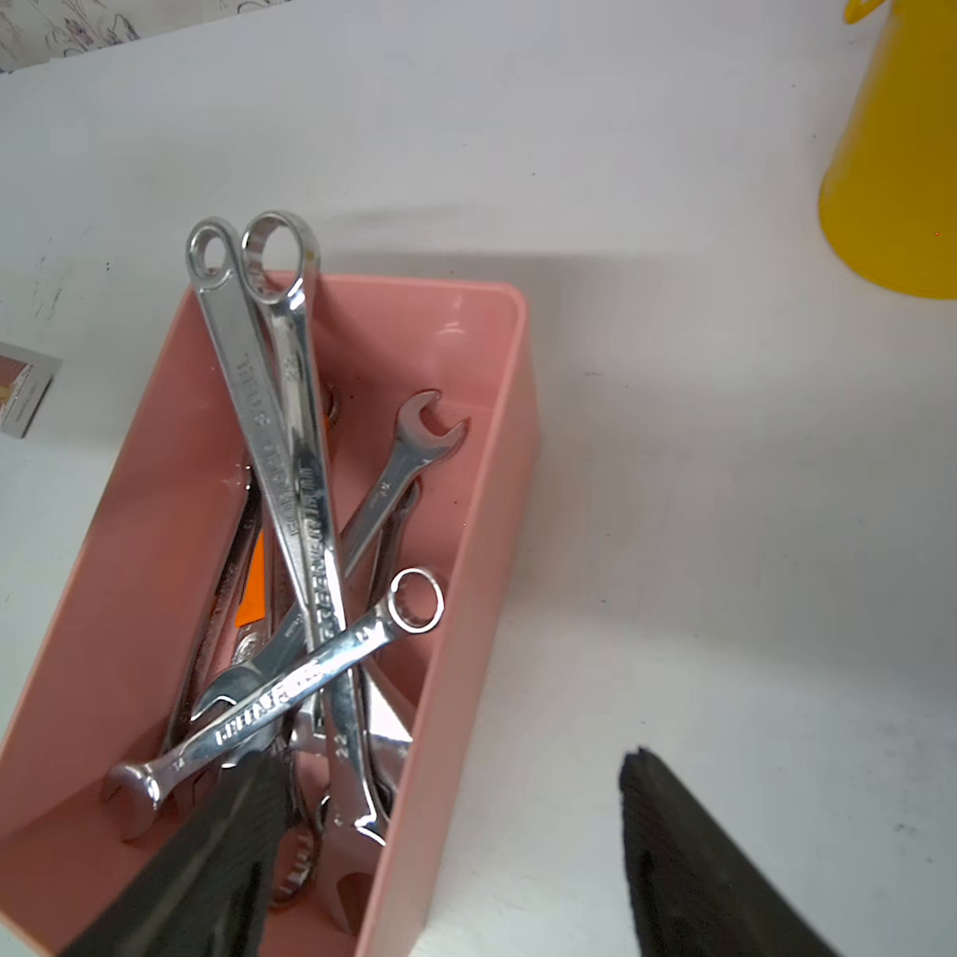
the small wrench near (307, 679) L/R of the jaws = left
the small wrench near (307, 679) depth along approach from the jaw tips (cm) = 10
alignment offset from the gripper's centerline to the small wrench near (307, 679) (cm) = left: 5, then down: 8
